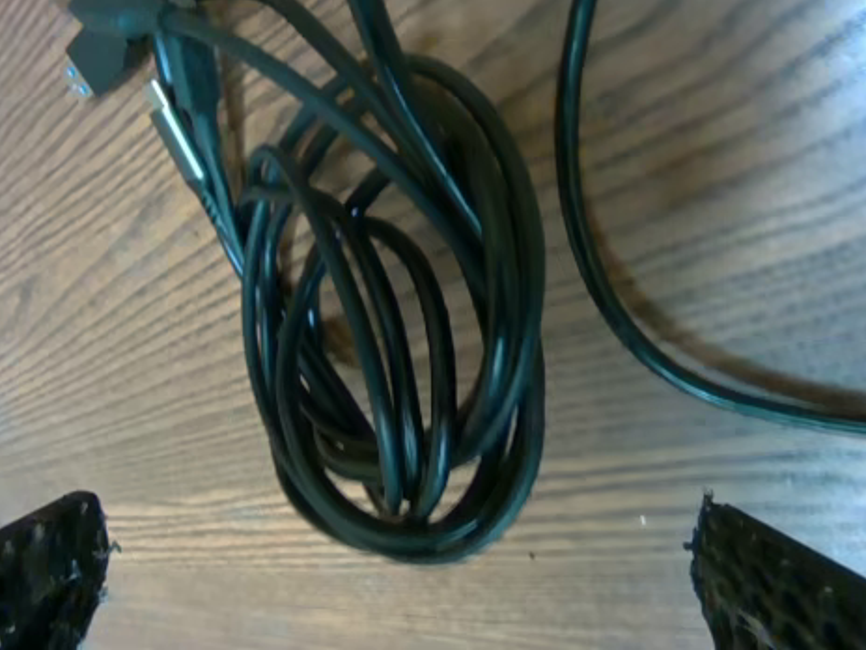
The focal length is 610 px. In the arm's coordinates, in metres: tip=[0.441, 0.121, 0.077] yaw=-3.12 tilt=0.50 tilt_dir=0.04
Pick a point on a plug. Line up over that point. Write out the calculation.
Plug: at (105, 55)
Where the gripper would land: (464, 447)
Gap right in the picture ≈ -0.141 m
Gap up in the picture ≈ 0.060 m
Picture right, in the arm's axes = (cos(yaw), sin(yaw)) = (cos(-3.12), sin(-3.12)) = (-1.000, -0.022)
Picture up, in the arm's axes = (-sin(yaw), cos(yaw)) = (0.022, -1.000)
Move = gap right × picture right + gap up × picture up = -0.141 × (-1.000, -0.022) + 0.060 × (0.022, -1.000) = (0.142, -0.057) m
Goal = tip + move = (0.441, 0.121) + (0.142, -0.057) = (0.583, 0.064) m
Distance to move = √(0.142² + (-0.057)²) = 0.153 m
Lined up to begin with (within 0.02 m)? 0.153 ≥ 0.02, so no
